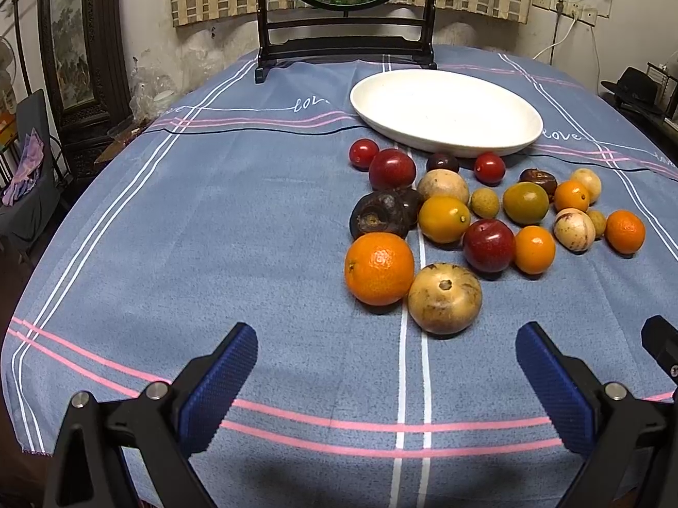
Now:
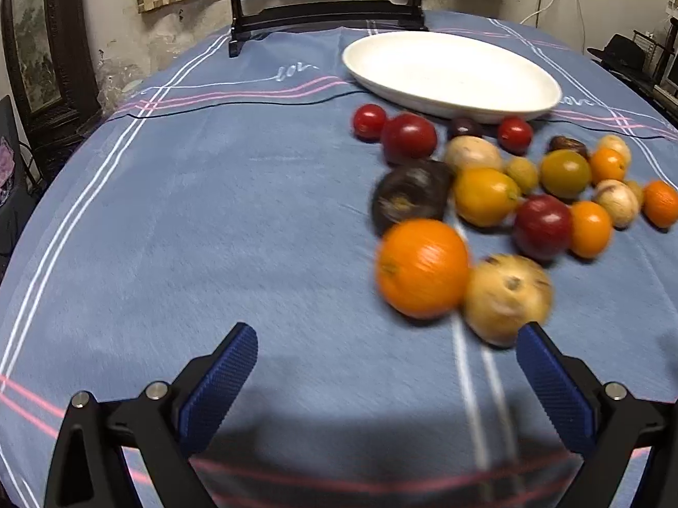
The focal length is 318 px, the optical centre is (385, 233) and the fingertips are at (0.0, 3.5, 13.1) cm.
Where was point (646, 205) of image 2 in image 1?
[608, 232]
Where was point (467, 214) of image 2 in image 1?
[427, 232]
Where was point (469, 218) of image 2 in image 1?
[429, 236]
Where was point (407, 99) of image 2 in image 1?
[397, 135]
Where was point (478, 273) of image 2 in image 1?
[419, 275]
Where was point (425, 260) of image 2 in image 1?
[375, 261]
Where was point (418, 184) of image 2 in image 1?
[384, 206]
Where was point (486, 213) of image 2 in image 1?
[442, 232]
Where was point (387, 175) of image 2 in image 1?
[365, 198]
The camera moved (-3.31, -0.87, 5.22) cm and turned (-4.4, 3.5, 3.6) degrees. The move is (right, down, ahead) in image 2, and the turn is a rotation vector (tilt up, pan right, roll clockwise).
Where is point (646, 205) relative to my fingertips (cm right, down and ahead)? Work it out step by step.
In image 1: (608, 232)
Lens distortion: too large to triangulate
Depth ~ 20.8 cm
Right of the camera ~ 22.9 cm
Down from the camera ~ -2.5 cm
From the fingertips = (right, down, depth) - fingertips = (22.9, -2.5, 20.8) - (0.0, 3.5, 13.1) = (22.9, -6.0, 7.7) cm
If I closed now, would that point be between the fingertips? no
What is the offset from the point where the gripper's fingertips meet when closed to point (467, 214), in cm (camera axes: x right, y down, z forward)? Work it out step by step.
In image 1: (427, 232)
Lens distortion: small
With the camera's turn undone = (427, 232) rotated by (4.4, -3.5, -3.6) degrees = (407, 206)
Parallax in x = 407 - 467 = -60 px
Pixels from centre = 407 - 385 = 22 px
Depth = (focal length * move right - pixels from centre * move ahead) / parallax = (318 * (-3.31) - 22 * 5.22) / (-60) = (-1052.58 - 114.84) / (-60) = -1167.42 / (-60) = 19.5 cm
Right of the camera = (x - centre x) * depth / focal length = (467 - 385) * 19.5 / 318 = 5.0 cm
Down from the camera = (y - centre y) * depth / focal length = (214 - 233) * 19.5 / 318 = -1.2 cm
From the fingertips = (right, down, depth) - fingertips = (5.0, -1.2, 19.5) - (0.0, 3.5, 13.1) = (5.0, -4.7, 6.4) cm
If I closed now, would that point be between the fingertips? no
